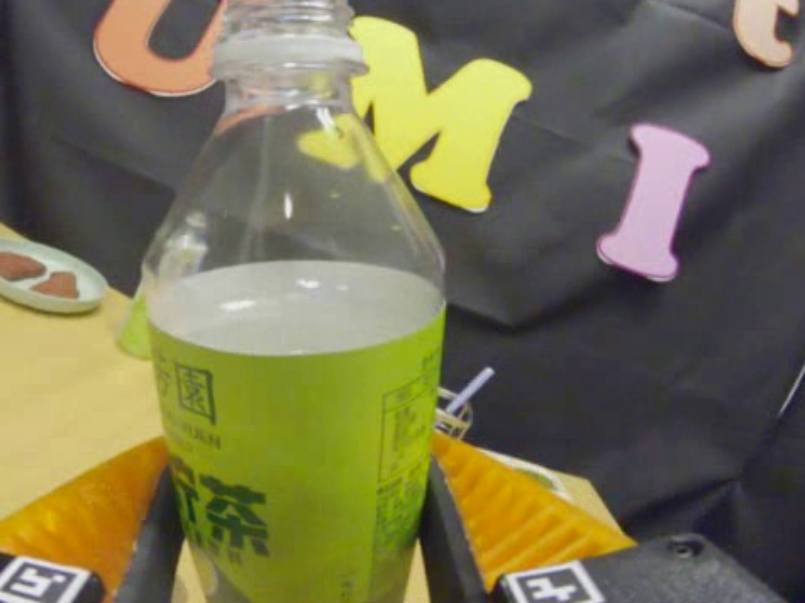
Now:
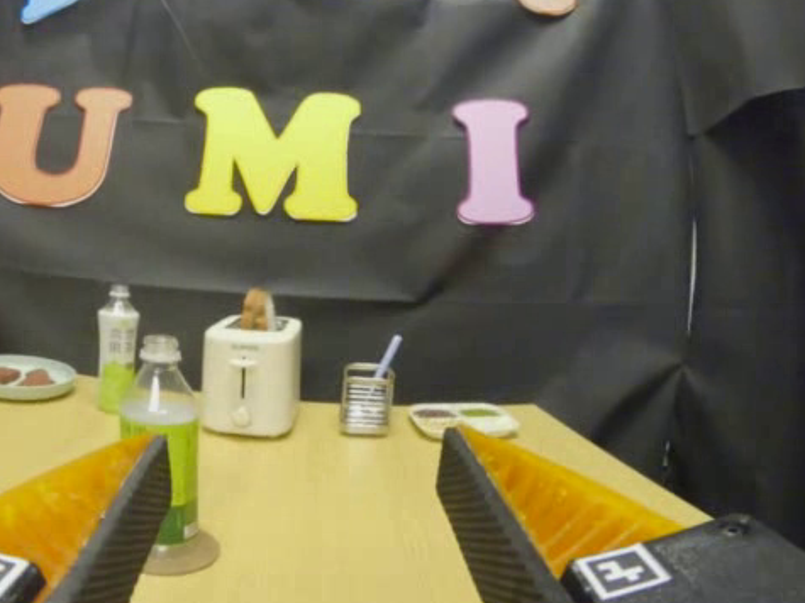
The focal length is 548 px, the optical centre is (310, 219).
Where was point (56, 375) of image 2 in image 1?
[85, 285]
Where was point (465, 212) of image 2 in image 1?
[606, 247]
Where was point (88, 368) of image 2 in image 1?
[125, 286]
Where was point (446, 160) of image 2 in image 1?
[605, 181]
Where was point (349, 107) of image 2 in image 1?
[519, 86]
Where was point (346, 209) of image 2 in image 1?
[478, 198]
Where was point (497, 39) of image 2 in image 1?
[700, 68]
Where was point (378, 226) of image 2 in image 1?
[507, 230]
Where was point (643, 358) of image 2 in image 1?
[704, 461]
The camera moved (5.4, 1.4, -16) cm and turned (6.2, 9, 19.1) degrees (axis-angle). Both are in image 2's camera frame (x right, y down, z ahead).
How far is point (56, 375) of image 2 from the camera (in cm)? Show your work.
Same point in image 1: (85, 285)
Lens distortion: too large to triangulate
Estimated depth ≈ 81.2 cm
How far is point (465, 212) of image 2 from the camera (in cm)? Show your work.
Same point in image 1: (606, 247)
Lens distortion: too large to triangulate
Estimated depth ≈ 98.2 cm
